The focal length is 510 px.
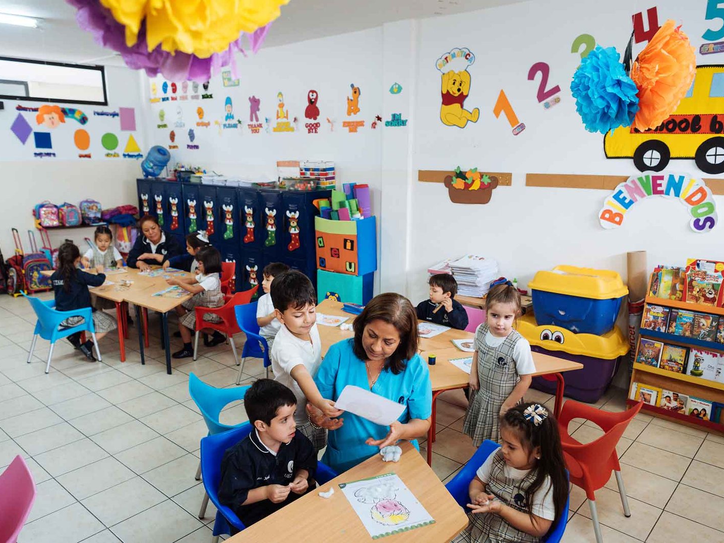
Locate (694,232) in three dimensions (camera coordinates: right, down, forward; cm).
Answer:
(253, -30, 391)

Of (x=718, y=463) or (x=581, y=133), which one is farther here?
(x=581, y=133)

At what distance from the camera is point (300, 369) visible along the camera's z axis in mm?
2196

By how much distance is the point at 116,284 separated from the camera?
16.8 feet

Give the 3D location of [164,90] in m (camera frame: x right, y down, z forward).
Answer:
(-3.04, -2.78, 7.92)

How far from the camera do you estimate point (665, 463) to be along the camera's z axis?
11.1ft

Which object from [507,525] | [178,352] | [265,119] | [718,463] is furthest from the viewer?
[265,119]

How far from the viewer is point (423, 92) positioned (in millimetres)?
5197

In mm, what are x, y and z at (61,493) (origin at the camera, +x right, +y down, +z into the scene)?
(-1771, 1309, 3040)

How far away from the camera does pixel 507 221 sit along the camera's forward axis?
15.9ft

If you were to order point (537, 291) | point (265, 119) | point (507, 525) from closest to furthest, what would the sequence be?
point (507, 525) < point (537, 291) < point (265, 119)

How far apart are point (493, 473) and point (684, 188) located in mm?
3019

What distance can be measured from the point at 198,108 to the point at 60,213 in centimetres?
255

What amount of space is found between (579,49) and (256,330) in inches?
137

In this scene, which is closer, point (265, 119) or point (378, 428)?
point (378, 428)

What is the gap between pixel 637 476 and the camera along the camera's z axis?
324 centimetres

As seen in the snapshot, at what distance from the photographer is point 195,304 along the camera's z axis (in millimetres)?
5067

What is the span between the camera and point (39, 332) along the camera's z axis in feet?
16.0

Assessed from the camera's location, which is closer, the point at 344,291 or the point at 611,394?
the point at 611,394

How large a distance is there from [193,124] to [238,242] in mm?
2234

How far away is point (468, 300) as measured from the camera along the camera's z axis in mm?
4638

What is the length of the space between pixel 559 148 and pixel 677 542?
3031 millimetres

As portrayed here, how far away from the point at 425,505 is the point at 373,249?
4116 mm
